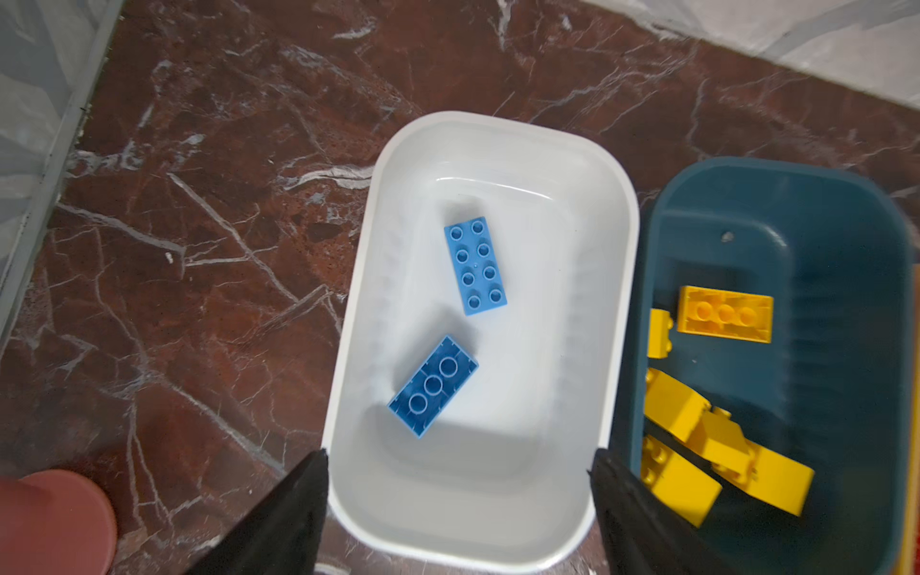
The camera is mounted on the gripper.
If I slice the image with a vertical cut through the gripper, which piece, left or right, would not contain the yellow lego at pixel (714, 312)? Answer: left
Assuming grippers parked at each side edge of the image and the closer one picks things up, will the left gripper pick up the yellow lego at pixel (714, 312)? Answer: no
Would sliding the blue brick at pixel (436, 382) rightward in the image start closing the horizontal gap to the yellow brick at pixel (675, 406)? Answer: yes
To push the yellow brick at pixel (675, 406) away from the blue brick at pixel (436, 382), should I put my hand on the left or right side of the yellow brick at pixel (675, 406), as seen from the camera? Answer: left
